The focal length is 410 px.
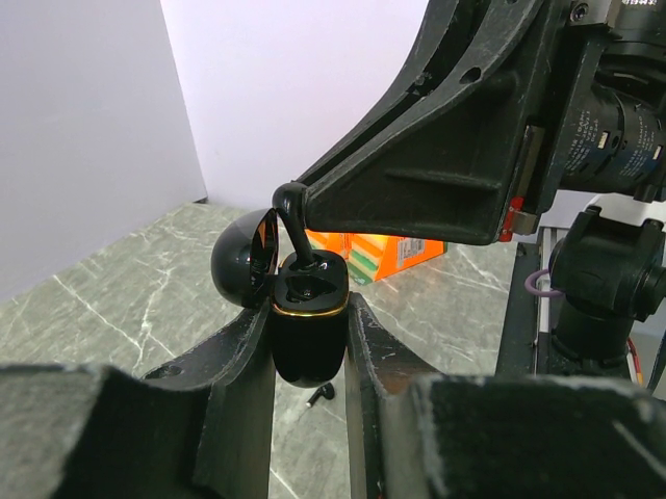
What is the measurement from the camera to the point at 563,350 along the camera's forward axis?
0.415 meters

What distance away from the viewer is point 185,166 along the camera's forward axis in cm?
90.4

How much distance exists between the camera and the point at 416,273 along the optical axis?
0.591 metres

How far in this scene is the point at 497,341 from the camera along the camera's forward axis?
45.7 cm

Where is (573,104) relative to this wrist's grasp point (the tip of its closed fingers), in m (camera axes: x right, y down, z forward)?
(0.098, -0.074, 0.005)

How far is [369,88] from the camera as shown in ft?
2.225

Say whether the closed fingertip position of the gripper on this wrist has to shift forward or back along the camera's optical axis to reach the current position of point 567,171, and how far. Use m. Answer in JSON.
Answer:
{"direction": "forward", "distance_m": 0.041}

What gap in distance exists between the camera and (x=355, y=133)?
0.163m

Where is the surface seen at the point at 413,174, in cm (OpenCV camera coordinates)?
(3.1, -3.0, 15.5)

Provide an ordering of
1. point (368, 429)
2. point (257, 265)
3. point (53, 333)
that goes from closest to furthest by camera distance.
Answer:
point (368, 429) → point (257, 265) → point (53, 333)

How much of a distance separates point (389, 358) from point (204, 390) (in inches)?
1.66

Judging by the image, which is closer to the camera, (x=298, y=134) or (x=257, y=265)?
(x=257, y=265)

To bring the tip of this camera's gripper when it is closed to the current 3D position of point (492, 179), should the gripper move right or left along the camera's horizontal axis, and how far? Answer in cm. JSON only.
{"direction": "right", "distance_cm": 7.0}

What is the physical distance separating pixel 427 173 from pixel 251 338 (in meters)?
0.097

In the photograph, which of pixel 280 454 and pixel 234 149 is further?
pixel 234 149

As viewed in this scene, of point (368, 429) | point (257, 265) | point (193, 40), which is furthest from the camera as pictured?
point (193, 40)

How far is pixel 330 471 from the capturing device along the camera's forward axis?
13.48 inches

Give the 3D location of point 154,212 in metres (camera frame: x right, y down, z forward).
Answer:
(-0.374, -0.084, 0.858)

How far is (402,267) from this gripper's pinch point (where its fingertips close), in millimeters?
463

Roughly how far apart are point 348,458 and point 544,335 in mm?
263

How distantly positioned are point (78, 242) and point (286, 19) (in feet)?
1.758

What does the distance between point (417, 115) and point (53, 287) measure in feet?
2.316

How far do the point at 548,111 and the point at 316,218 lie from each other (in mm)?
102

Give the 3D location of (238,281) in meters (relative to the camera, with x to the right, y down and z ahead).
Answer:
(-0.024, 0.008, 0.106)

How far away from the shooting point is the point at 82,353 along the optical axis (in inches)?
19.83

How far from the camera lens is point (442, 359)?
443mm
